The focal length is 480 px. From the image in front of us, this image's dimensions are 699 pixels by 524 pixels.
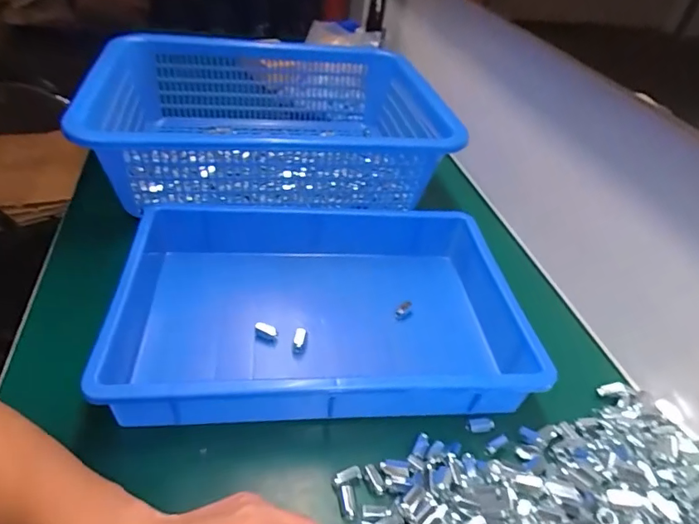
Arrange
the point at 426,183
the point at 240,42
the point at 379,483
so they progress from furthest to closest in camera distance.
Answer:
1. the point at 240,42
2. the point at 426,183
3. the point at 379,483

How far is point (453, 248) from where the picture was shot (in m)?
0.564

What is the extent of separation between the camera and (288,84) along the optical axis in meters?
0.786

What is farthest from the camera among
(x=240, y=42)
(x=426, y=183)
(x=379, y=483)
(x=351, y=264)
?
(x=240, y=42)

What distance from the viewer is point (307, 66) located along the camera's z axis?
0.757 m

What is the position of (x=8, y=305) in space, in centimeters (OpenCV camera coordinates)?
(-72.5, 9.2, 100.0)

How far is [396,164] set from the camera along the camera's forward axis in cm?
57.1

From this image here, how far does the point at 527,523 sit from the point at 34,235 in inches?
41.70

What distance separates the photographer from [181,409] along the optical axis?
0.355 meters

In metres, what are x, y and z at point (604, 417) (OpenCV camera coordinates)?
(0.226, 0.138, 0.424)

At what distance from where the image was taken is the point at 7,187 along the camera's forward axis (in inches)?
45.48

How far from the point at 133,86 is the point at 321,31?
319 millimetres

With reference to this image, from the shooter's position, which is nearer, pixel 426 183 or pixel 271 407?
pixel 271 407

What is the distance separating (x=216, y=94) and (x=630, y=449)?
0.711m

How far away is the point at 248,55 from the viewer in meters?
0.752

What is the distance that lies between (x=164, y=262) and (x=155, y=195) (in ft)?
0.285

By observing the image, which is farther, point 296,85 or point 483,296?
point 296,85

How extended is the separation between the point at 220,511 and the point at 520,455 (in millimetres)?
243

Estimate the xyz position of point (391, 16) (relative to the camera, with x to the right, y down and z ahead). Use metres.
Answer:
(0.089, -0.518, 1.002)

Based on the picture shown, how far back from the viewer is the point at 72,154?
1100mm

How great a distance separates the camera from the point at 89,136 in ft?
1.514

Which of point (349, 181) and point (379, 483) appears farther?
point (349, 181)

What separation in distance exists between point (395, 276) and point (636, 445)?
278 mm
